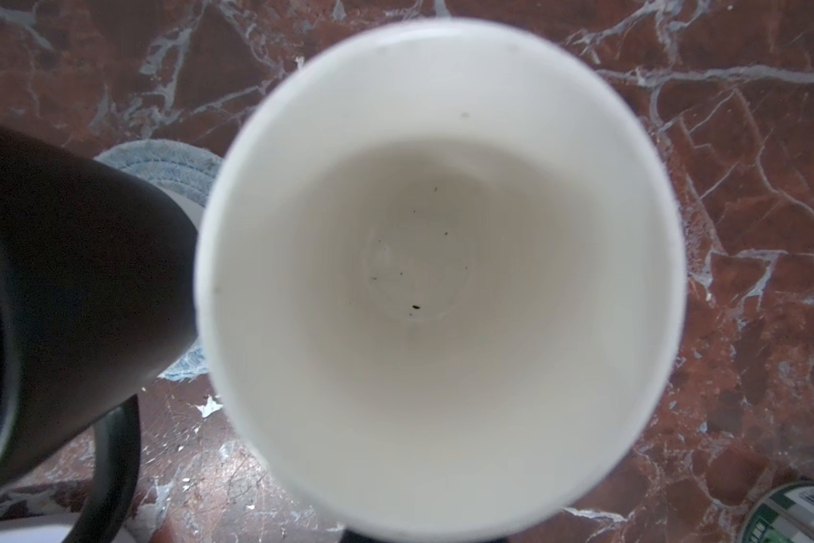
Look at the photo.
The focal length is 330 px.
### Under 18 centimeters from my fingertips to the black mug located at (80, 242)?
Yes

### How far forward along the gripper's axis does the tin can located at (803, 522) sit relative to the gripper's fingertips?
4.0 centimeters

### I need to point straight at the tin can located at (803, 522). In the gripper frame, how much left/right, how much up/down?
Right: 20.6 centimeters, down: 10.2 centimeters

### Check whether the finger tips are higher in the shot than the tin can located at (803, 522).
Yes

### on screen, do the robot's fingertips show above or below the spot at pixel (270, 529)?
Above

